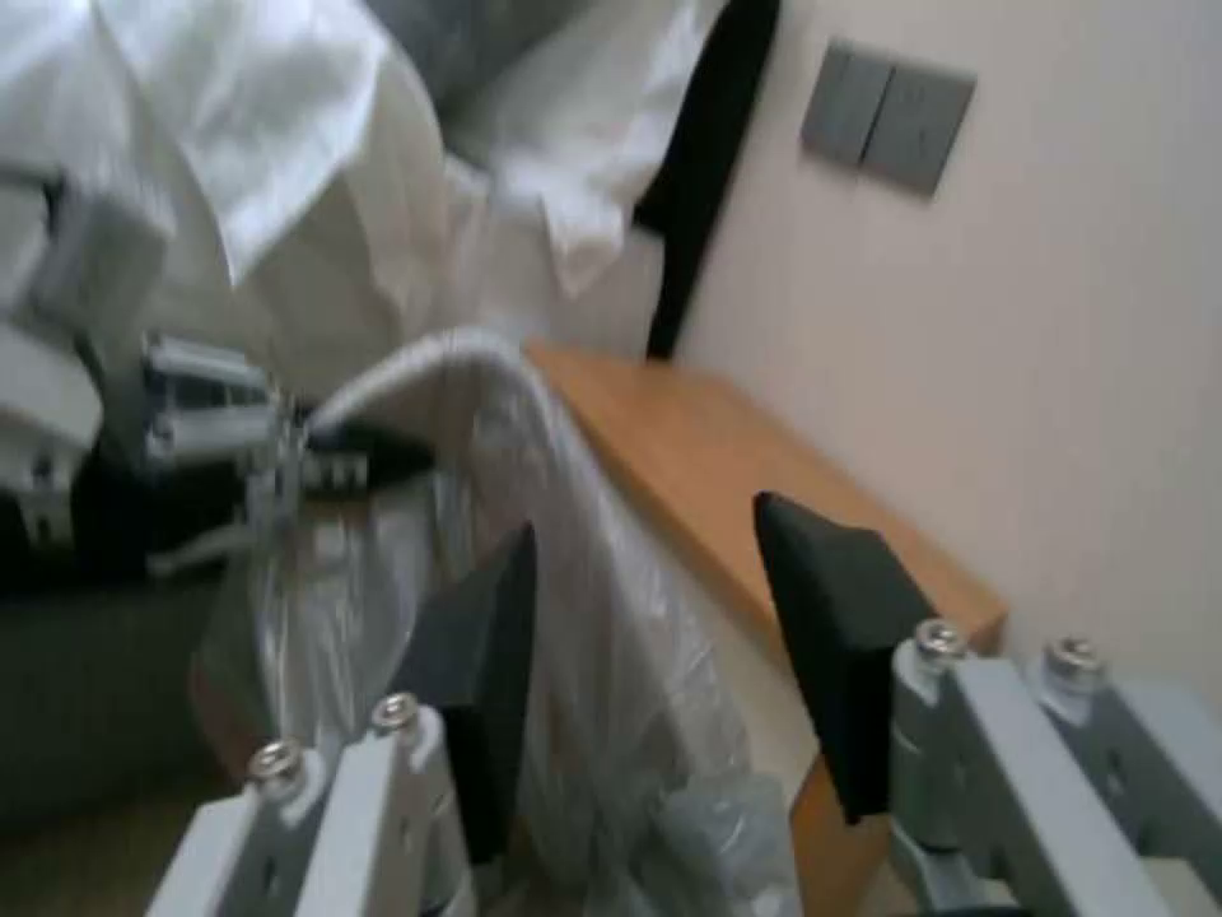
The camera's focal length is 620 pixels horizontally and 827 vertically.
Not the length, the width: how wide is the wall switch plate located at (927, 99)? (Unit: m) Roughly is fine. 0.08 m
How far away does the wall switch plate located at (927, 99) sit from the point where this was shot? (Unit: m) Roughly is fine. 0.64 m
